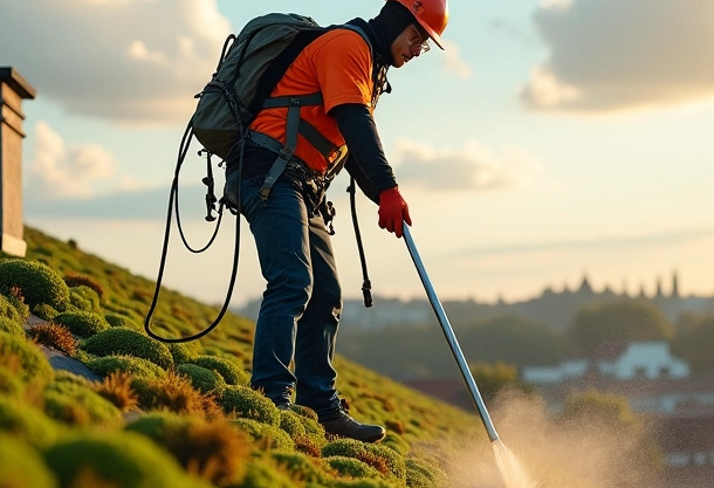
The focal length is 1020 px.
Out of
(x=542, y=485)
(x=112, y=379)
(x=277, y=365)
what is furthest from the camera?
(x=542, y=485)

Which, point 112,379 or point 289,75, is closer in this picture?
point 112,379

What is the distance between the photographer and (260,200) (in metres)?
7.56

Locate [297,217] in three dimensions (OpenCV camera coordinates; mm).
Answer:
(-431, -196, 7563)

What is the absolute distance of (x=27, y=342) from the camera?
5.77m

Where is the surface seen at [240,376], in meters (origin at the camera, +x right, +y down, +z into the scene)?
(-0.98, 1.12, 8.65)

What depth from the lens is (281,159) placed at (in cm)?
757

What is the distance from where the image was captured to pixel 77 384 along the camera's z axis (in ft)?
18.4

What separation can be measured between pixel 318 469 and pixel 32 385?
1728mm

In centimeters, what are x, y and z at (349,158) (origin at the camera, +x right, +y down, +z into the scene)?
(-6, -69, 832)

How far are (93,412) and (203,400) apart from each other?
1.36m

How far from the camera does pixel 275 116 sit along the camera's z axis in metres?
7.74

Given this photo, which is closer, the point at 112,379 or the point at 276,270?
the point at 112,379

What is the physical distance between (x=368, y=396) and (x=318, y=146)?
18.7ft

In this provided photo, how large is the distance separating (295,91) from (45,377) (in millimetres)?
3165

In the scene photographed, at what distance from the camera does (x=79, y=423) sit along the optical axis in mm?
4785

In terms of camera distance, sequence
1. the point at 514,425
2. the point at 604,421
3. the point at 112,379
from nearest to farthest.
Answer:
the point at 112,379
the point at 514,425
the point at 604,421

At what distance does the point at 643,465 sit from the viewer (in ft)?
167

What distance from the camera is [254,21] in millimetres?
7903

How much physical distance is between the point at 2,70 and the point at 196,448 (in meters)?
9.00

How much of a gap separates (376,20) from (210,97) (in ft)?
4.59

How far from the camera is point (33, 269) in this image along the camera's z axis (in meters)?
9.09
